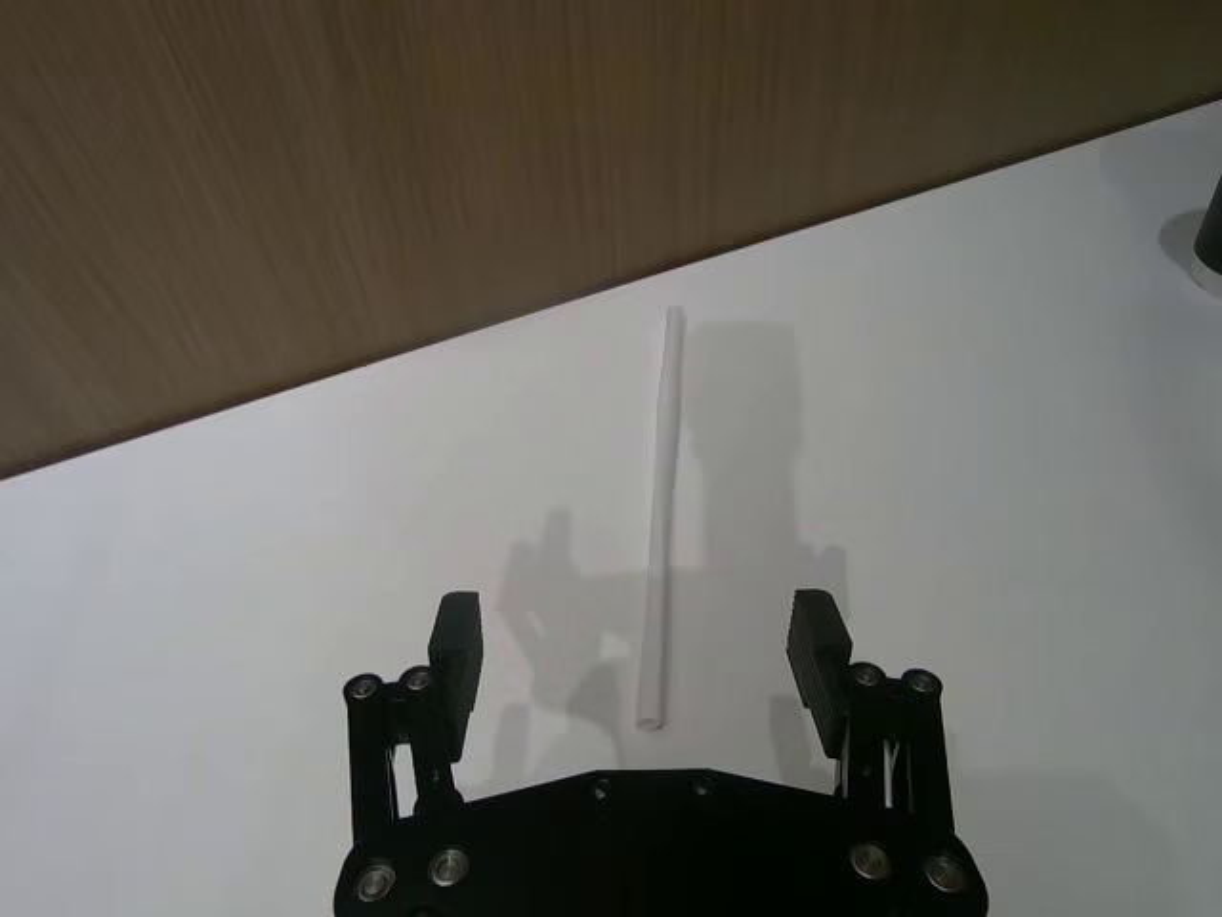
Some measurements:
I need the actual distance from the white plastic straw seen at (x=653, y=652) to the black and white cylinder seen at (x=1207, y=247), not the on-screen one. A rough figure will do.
13 inches
